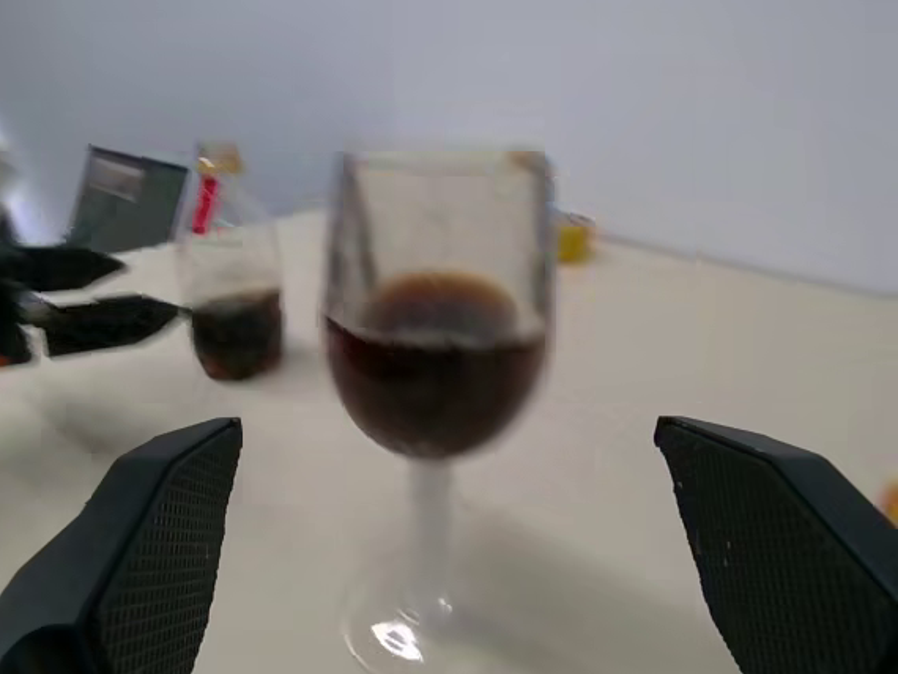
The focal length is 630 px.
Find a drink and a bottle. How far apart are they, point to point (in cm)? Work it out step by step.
Drink: at (238, 326), depth ≈ 41.1 cm
Bottle: at (230, 274), depth ≈ 39.6 cm
Difference in the image plane ≈ 3.2 cm
Depth difference = 41.1 − 39.6 = 1.5 cm
Total distance = √(difference in the image plane² + depth difference²) = √(3.2² + 1.5²) = 3.5 cm
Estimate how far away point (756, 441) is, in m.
0.082
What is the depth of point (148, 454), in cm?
8.0
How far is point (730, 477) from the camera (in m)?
0.083
